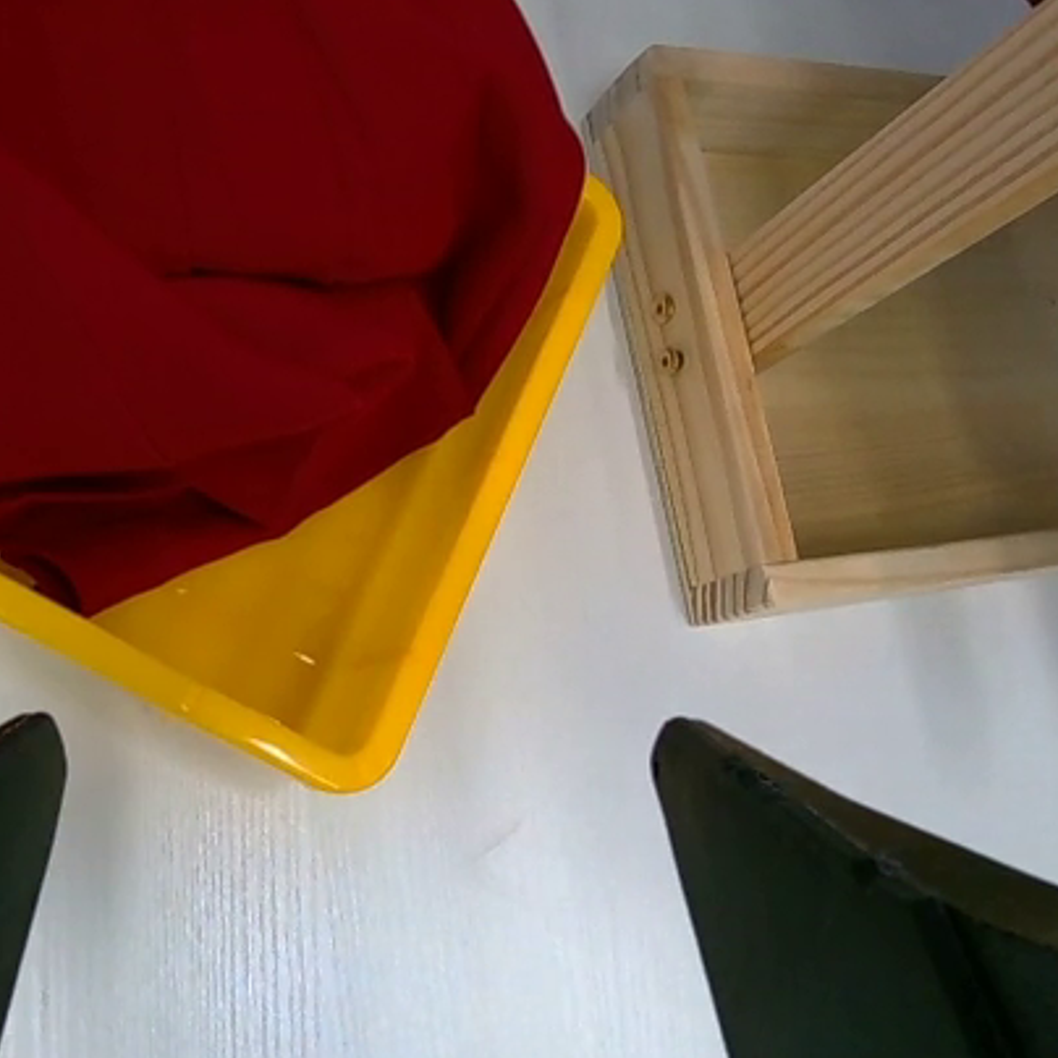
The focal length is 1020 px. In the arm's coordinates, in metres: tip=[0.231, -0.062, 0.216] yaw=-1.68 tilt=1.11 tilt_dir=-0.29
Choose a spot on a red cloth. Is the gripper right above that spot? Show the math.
Red cloth: pixel (127, 252)
Spot straight below the gripper: (156, 782)
Offset right in the image ≈ -0.030 m
Offset up in the image ≈ 0.130 m
Image right, in the arm's axes = (cos(yaw), sin(yaw)) = (cos(-1.68), sin(-1.68)) = (-0.109, -0.994)
Image up, in the arm's axes = (-sin(yaw), cos(yaw)) = (0.994, -0.109)
Move = offset right * image right + offset up * image up = -0.030 * (-0.109, -0.994) + 0.130 * (0.994, -0.109) = (0.132, 0.016) m
Goal = tip + move = (0.231, -0.062) + (0.132, 0.016) = (0.363, -0.046) m
Distance to move = sqrt(0.132^2 + 0.016^2) = 0.133 m
Lined up (within 0.02 m)? 0.133 >= 0.02, so no
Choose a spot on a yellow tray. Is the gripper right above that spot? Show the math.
Yellow tray: pixel (302, 645)
Spot straight below the gripper: (156, 782)
Offset right in the image ≈ 0.049 m
Offset up in the image ≈ 0.050 m
Image right, in the arm's axes = (cos(yaw), sin(yaw)) = (cos(-1.68), sin(-1.68)) = (-0.109, -0.994)
Image up, in the arm's axes = (-sin(yaw), cos(yaw)) = (0.994, -0.109)
Move = offset right * image right + offset up * image up = 0.049 * (-0.109, -0.994) + 0.050 * (0.994, -0.109) = (0.044, -0.054) m
Goal = tip + move = (0.231, -0.062) + (0.044, -0.054) = (0.275, -0.116) m
Distance to move = sqrt(0.044^2 + (-0.054)^2) = 0.070 m
Lined up (within 0.02 m)? 0.070 >= 0.02, so no
